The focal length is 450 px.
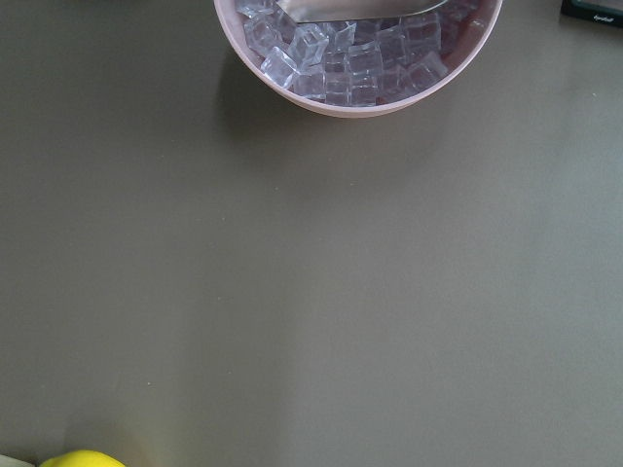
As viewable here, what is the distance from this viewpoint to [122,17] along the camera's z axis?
41.4cm

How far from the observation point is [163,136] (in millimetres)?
406

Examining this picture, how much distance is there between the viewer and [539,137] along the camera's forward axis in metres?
0.393

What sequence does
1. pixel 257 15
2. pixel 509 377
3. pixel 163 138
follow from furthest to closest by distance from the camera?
pixel 163 138 → pixel 509 377 → pixel 257 15

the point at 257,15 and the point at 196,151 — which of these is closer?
the point at 257,15

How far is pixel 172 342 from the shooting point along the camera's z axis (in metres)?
0.395

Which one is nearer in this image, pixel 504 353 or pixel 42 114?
pixel 504 353

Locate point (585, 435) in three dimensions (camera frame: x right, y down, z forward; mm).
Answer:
(229, 171, 376)

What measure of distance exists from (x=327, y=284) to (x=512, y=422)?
0.636 feet

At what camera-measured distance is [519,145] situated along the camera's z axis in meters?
0.393

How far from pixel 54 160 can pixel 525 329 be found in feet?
1.449

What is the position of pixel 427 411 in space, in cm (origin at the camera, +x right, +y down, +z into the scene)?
(9.8, 15.2, 38.2)

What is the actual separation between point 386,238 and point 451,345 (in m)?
0.106

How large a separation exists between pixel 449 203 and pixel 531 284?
98 mm

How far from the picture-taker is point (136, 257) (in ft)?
1.314

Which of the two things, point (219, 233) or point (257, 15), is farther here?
point (219, 233)

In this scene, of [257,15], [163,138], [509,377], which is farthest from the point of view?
[163,138]

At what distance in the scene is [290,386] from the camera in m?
0.388

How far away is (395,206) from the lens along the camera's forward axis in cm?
39.4

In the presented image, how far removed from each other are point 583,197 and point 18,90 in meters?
0.516

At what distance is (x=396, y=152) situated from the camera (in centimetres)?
39.7

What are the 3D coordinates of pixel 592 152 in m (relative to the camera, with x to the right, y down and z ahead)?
(0.243, -0.069, 0.390)

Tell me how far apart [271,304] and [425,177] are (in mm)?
175
